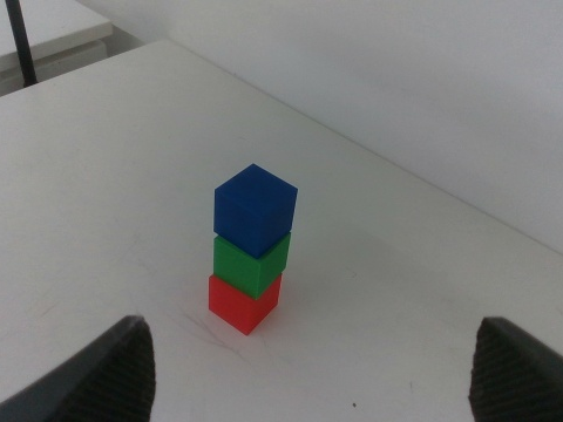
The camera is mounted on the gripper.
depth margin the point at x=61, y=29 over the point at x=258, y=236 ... 497 millimeters.
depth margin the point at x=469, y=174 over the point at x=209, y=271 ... 108 millimeters.
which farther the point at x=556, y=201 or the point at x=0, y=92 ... The point at x=0, y=92.
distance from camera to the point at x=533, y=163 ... 607 millimeters.
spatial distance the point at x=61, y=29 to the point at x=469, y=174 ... 711 millimeters.
